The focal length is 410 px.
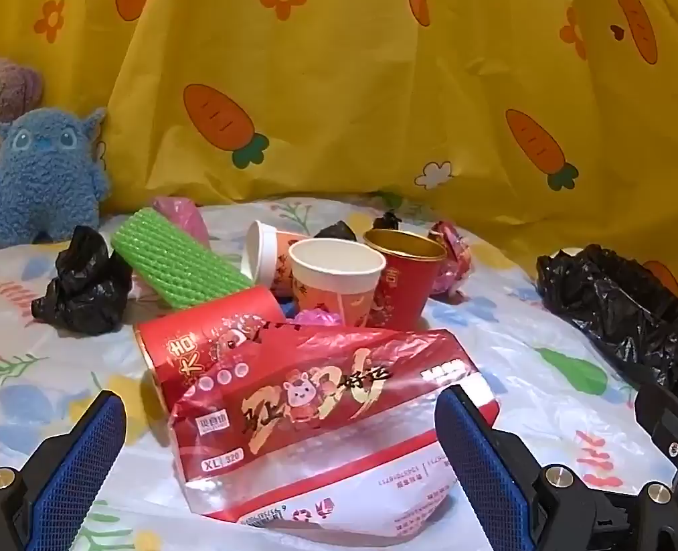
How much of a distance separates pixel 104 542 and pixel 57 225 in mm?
454

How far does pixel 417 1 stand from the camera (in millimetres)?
477

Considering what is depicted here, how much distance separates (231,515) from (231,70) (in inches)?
23.61

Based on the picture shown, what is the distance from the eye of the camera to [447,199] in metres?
0.697

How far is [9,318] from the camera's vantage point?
0.917 feet

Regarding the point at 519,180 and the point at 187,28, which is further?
the point at 519,180

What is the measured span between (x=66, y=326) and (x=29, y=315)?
5.9 cm

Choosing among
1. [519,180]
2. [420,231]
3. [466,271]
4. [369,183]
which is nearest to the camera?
[466,271]

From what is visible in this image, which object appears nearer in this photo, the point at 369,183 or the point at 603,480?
the point at 603,480

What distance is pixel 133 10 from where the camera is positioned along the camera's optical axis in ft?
1.520

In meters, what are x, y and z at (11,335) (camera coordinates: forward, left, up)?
(0.261, 0.275, -0.050)

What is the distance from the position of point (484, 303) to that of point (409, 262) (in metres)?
0.179

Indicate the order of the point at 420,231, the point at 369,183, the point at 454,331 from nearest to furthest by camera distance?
the point at 454,331
the point at 420,231
the point at 369,183

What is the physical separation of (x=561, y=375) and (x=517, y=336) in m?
0.068

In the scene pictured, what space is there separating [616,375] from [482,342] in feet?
0.505

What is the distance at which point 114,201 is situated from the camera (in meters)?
0.526

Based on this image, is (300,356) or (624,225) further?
(624,225)

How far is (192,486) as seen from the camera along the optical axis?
170mm

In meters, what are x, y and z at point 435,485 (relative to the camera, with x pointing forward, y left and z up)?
(0.158, -0.045, -0.090)

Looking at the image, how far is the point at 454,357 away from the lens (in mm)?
185

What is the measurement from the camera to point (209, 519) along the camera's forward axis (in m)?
0.161

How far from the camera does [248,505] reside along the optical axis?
0.534 ft

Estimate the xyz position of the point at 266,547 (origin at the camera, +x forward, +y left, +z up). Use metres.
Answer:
(0.154, 0.029, -0.124)
